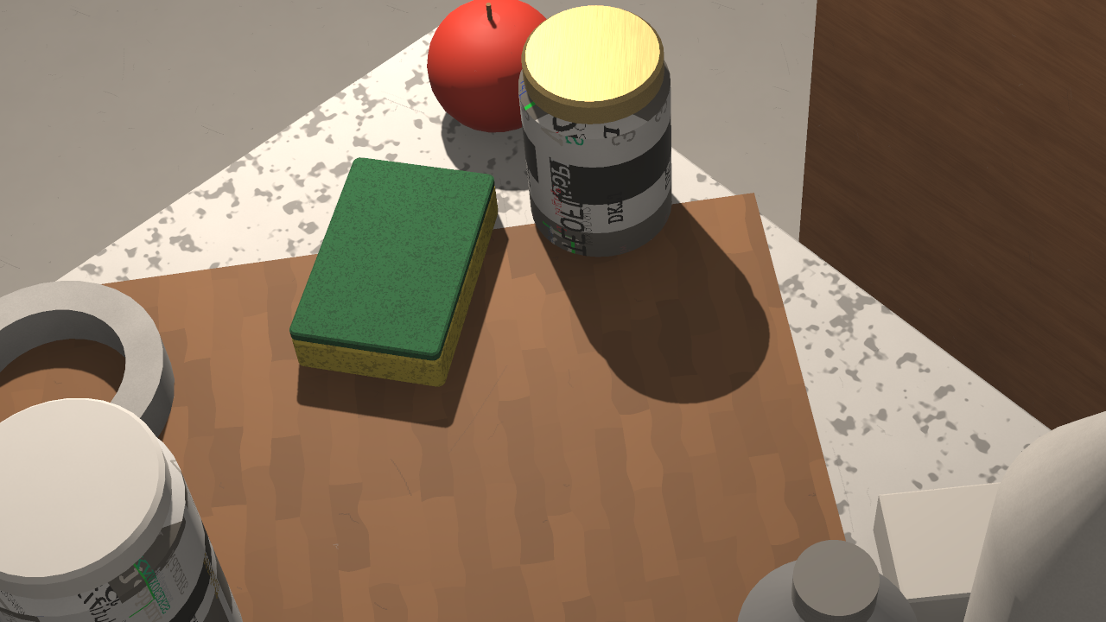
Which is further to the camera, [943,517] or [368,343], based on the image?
[368,343]

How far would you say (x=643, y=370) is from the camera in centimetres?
88.0

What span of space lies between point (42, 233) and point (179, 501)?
1.292 m

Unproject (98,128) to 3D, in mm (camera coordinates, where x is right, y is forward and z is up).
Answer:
(-498, 2009, 200)

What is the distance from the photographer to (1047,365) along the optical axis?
4.544 ft

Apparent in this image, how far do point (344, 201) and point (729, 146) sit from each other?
1068mm

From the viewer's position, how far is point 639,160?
867 millimetres

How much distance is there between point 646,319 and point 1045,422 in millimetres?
638

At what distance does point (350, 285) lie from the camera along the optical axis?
885 millimetres

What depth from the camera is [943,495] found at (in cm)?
79.1

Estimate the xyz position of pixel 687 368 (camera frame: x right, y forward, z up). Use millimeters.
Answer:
(64, 879, -28)

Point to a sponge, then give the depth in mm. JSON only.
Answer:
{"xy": [396, 271], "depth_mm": 889}

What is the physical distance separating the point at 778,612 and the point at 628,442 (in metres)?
0.206

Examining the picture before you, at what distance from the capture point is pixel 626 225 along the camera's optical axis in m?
0.900

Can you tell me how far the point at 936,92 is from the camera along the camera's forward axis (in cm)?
129.3

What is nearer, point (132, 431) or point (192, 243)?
point (132, 431)

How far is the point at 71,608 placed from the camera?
2.217 feet

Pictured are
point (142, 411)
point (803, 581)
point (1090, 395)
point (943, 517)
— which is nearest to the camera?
point (803, 581)
